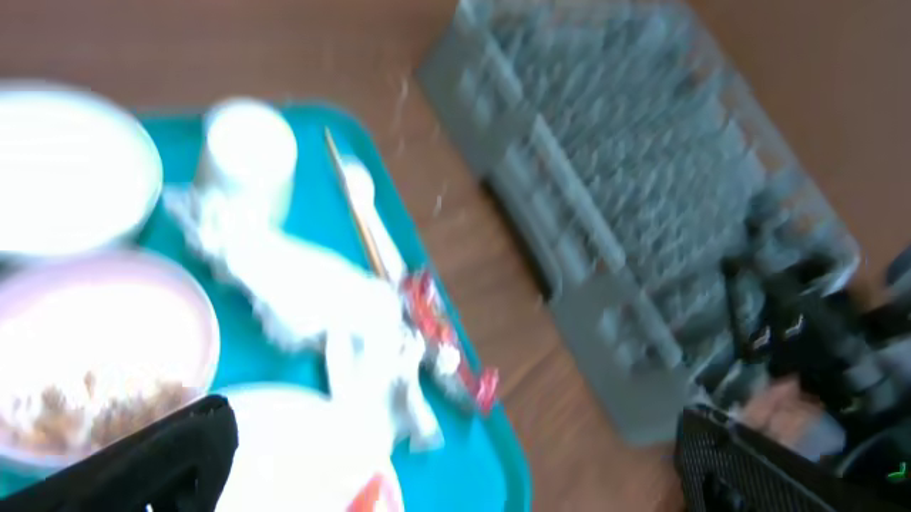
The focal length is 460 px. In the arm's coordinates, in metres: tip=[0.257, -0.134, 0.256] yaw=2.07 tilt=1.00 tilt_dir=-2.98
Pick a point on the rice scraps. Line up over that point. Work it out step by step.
Rice scraps: at (64, 413)
Spot straight below the gripper: (272, 462)
Gap right in the picture ≈ -0.115 m
Gap up in the picture ≈ 0.019 m
Picture right, in the arm's axes = (cos(yaw), sin(yaw)) = (cos(2.07), sin(2.07)) = (-0.479, 0.878)
Picture up, in the arm's axes = (-sin(yaw), cos(yaw)) = (-0.878, -0.479)
Move = gap right * picture right + gap up * picture up = -0.115 * (-0.479, 0.878) + 0.019 * (-0.878, -0.479) = (0.038, -0.110) m
New position = tip + move = (0.257, -0.134) + (0.038, -0.110) = (0.295, -0.244) m
Length of the move = sqrt(0.038^2 + (-0.110)^2) = 0.116 m
Lined up before moving (within 0.02 m)? 0.116 >= 0.02, so no
